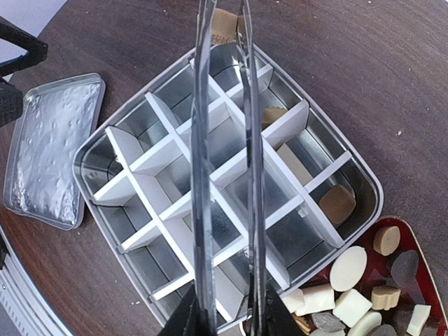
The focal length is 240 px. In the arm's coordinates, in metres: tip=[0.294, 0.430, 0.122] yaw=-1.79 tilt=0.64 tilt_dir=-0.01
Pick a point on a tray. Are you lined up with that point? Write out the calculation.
Tray: at (61, 108)
Where the gripper would land if it went straight down: (231, 293)
Offset right in the image ~ -0.239 m
Offset up in the image ~ 0.168 m
Image right, in the arm's axes = (cos(yaw), sin(yaw)) = (cos(-1.79), sin(-1.79)) = (-0.217, -0.976)
Image up, in the arm's axes = (-sin(yaw), cos(yaw)) = (0.976, -0.217)
Move = offset right * image right + offset up * image up = -0.239 * (-0.217, -0.976) + 0.168 * (0.976, -0.217) = (0.216, 0.197) m
Target = tip + move = (0.294, 0.430) + (0.216, 0.197) = (0.510, 0.627) m
Length of the move = sqrt(0.216**2 + 0.197**2) = 0.292 m
Lined up (within 0.02 m)? 0.292 >= 0.02, so no
